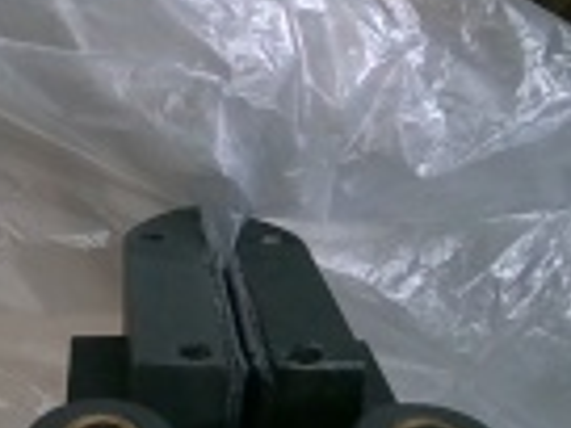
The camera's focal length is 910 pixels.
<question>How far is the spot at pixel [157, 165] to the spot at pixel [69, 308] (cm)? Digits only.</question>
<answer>2.4</answer>
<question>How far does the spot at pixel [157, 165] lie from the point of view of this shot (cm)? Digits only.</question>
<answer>12.6</answer>
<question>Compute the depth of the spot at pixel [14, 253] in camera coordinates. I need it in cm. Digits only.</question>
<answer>12.6</answer>
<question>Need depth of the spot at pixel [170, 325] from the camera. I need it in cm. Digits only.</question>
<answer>8.5</answer>
